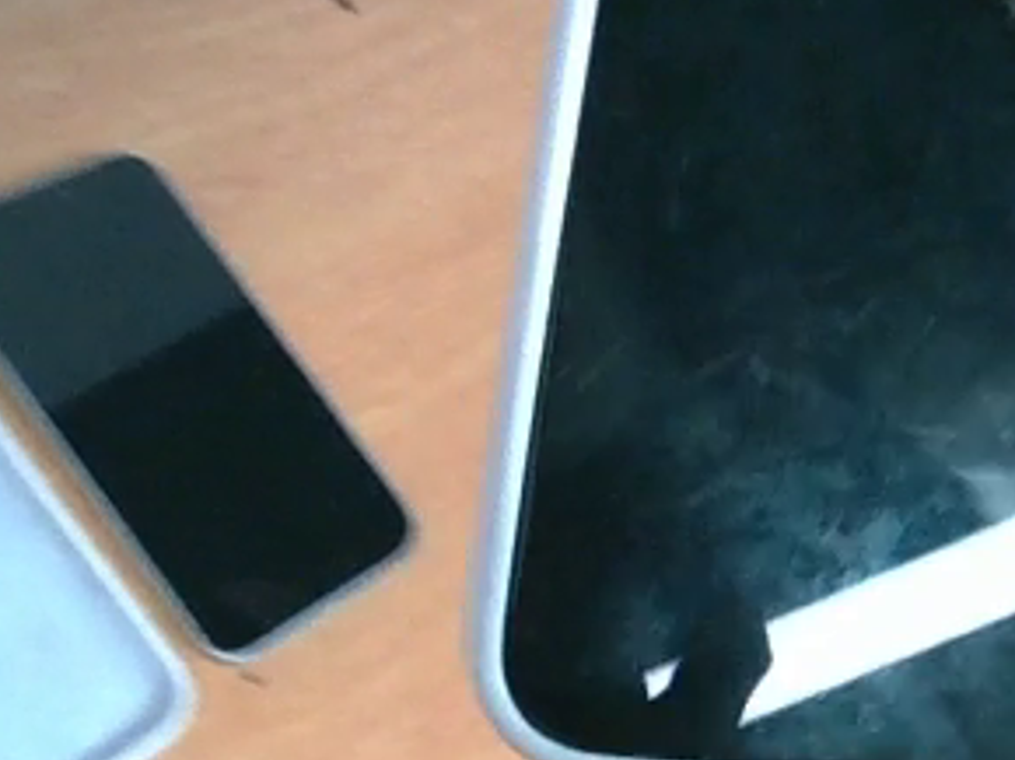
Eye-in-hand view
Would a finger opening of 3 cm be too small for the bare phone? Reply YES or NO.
YES
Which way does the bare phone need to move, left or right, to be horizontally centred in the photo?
right
